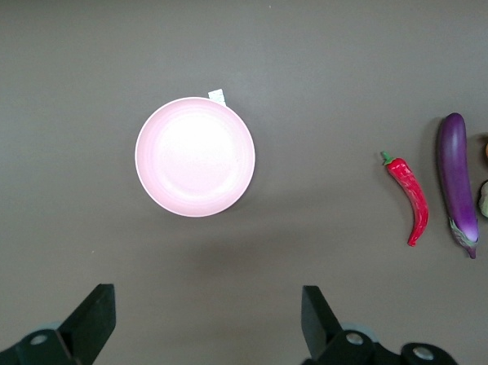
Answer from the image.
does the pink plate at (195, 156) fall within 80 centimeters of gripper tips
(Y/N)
Y
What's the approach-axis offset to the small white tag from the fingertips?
~38.5 centimeters
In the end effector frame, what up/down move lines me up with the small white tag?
15.7 centimeters up
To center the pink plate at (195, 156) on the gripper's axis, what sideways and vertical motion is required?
4.8 centimeters left, 5.7 centimeters up
